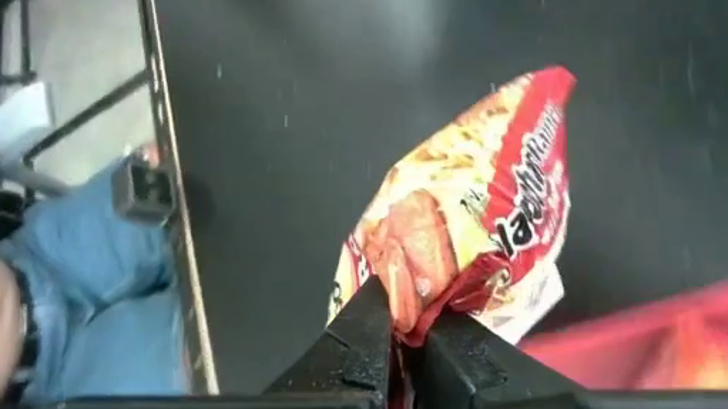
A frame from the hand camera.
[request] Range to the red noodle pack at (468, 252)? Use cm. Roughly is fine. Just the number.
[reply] 9
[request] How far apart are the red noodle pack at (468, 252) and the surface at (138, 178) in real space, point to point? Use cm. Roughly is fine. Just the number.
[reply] 37
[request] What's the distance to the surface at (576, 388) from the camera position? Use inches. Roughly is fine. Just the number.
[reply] 2
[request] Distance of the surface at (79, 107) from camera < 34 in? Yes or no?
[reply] No
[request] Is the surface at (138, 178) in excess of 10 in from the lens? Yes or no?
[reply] Yes
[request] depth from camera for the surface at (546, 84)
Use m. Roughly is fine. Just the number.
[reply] 0.14
